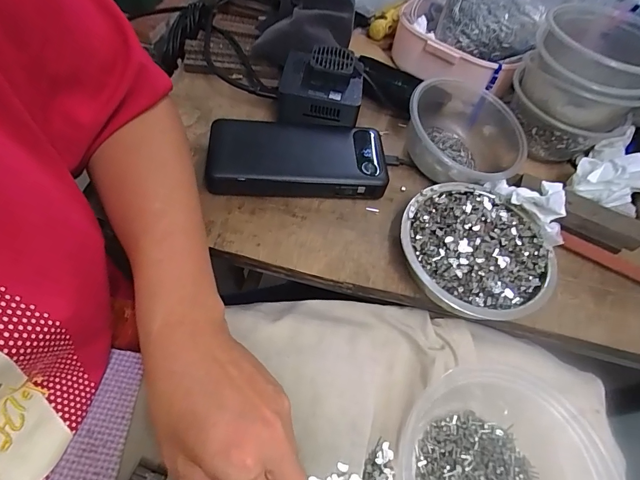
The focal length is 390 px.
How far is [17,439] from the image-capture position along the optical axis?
22.2cm

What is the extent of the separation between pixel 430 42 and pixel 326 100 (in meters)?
0.151

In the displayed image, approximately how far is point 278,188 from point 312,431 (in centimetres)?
19.1

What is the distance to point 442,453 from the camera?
269 millimetres

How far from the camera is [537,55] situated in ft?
1.154

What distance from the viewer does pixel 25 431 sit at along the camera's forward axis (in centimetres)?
22.5

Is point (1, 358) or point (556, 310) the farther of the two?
point (556, 310)

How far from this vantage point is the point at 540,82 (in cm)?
35.9

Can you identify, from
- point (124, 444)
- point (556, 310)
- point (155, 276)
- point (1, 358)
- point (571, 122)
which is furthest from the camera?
point (571, 122)

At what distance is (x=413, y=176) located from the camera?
1.240 ft

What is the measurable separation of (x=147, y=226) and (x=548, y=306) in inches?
12.21

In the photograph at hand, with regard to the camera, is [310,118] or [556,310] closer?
[556,310]

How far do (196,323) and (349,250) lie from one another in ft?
0.467

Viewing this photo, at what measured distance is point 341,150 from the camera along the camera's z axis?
34.9 cm

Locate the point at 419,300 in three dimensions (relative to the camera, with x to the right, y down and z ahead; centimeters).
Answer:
(7.9, 4.8, 30.8)

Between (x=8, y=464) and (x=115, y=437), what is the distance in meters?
0.054

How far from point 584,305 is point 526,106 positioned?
19.5cm

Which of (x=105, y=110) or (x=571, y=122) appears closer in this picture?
(x=105, y=110)

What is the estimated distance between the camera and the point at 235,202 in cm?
33.2

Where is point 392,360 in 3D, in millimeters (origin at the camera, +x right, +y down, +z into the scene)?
(57, 94, 304)

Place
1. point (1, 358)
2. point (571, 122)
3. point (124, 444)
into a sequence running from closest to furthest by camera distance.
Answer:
point (1, 358)
point (124, 444)
point (571, 122)

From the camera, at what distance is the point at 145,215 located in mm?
239

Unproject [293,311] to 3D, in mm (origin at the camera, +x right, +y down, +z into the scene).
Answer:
(-23, 61, 330)
